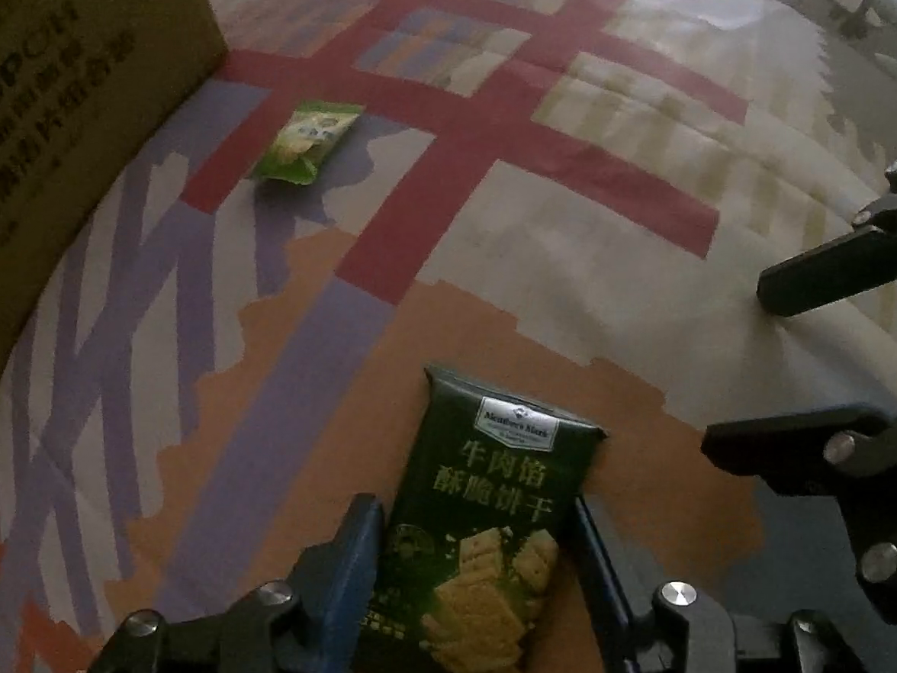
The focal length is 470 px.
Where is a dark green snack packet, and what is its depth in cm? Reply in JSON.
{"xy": [496, 469], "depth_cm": 11.7}
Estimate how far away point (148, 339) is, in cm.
13.9
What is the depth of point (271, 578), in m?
0.12
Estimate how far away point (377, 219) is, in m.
0.15
